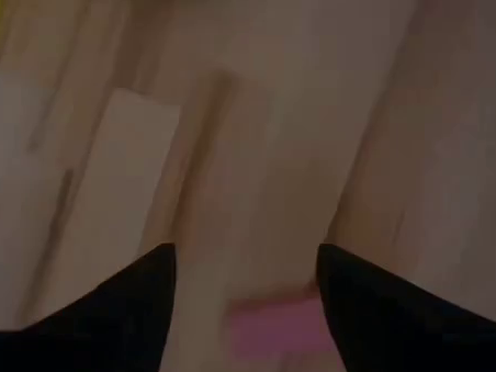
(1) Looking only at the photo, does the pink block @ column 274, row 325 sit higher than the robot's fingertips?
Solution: No.
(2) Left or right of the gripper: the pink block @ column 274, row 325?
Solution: Easy: right.
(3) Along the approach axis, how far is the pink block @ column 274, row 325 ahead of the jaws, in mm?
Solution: It's 63 millimeters.
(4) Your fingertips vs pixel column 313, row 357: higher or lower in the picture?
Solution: In the picture, the fingertips appear higher than pixel column 313, row 357.
